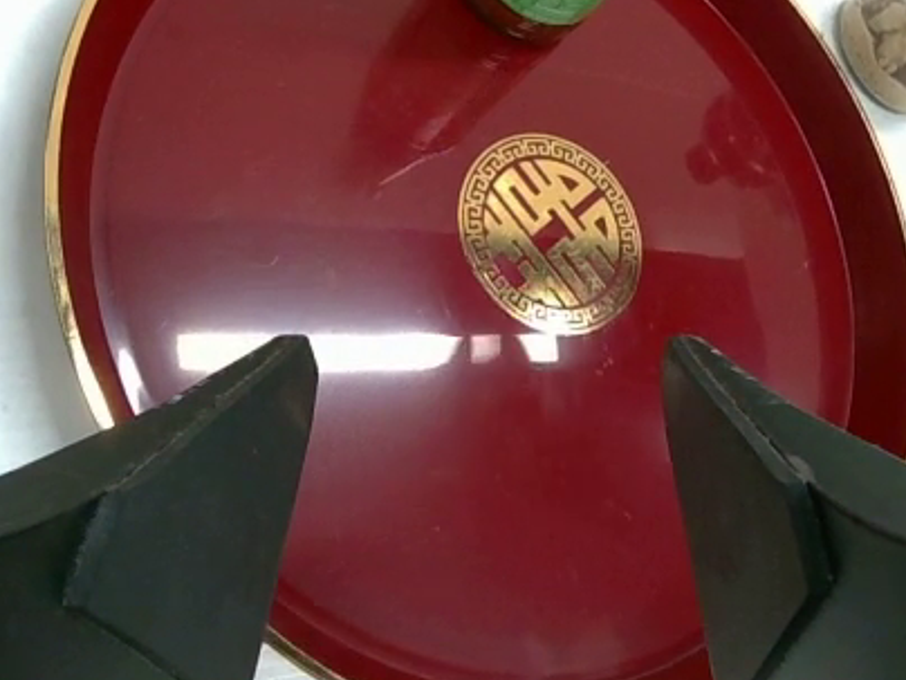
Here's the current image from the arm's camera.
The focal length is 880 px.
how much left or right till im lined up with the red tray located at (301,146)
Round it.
Left by 6 cm.
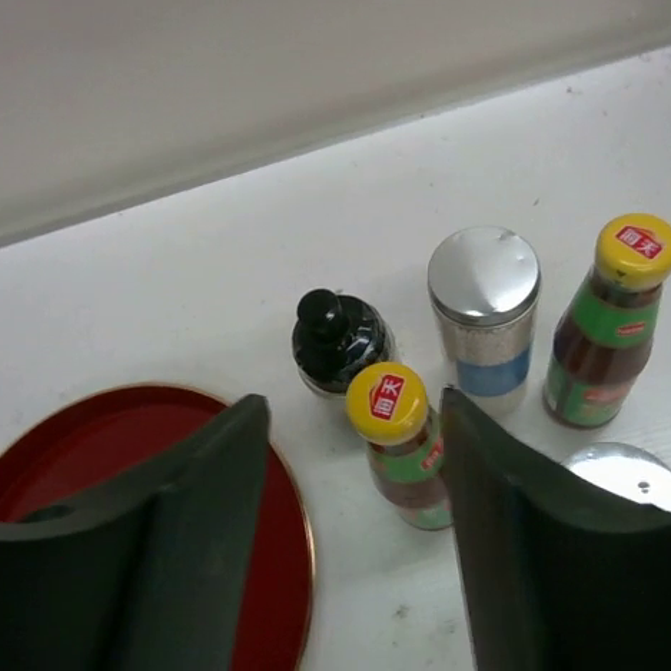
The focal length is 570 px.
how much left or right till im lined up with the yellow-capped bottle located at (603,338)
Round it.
Right by 12 cm.
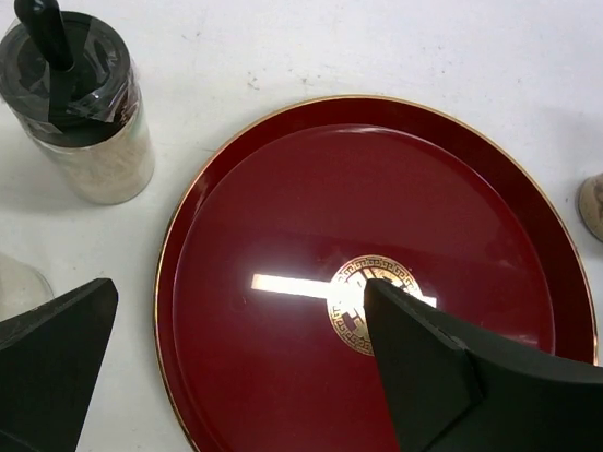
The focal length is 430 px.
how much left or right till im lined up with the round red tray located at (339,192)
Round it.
Right by 7 cm.
